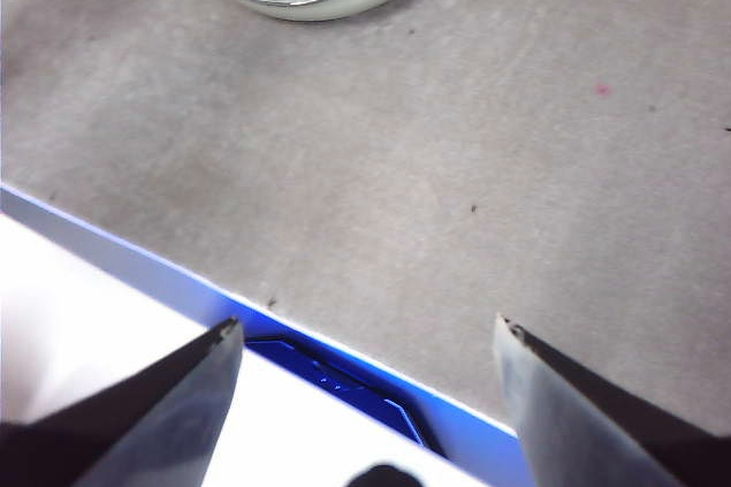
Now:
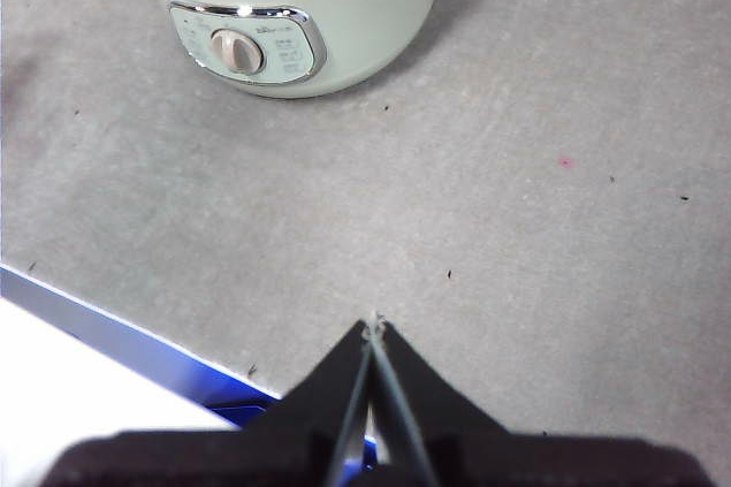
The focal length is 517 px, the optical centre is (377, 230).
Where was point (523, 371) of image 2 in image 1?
[546, 307]
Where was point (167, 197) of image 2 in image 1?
[184, 127]
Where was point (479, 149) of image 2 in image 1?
[509, 76]
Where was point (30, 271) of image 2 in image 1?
[50, 201]
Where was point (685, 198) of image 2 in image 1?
[729, 129]
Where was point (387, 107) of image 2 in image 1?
[412, 31]
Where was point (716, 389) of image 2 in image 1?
out of view
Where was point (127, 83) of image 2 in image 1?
[140, 7]
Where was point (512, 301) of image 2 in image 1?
[539, 236]
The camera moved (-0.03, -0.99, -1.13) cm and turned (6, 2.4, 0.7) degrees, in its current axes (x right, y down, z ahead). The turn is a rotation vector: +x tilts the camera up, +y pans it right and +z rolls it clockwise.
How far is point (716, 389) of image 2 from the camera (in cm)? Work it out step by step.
Match in image 1: out of view, so can't triangulate
Depth ≈ 33.6 cm
